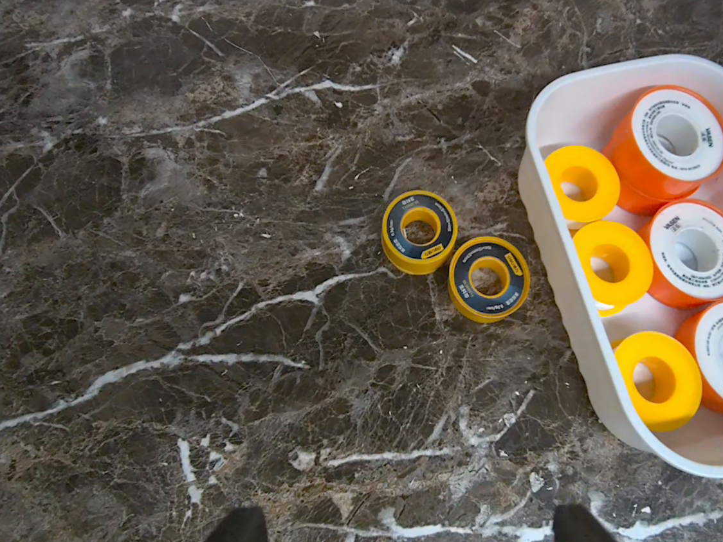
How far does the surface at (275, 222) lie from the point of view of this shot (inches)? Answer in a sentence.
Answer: The camera sees the surface at (275, 222) at a depth of 13.2in.
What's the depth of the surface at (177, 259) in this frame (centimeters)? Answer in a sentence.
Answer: Looking through the camera, the surface at (177, 259) is about 33.2cm away.
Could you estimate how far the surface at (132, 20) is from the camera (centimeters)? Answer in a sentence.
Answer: The distance from the camera to the surface at (132, 20) is 40.6cm.
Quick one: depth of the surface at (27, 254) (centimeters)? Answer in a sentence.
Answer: From where the picture was taken, the surface at (27, 254) is about 34.1cm away.
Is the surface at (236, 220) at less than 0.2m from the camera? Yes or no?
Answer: No
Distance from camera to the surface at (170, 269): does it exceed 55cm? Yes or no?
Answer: No
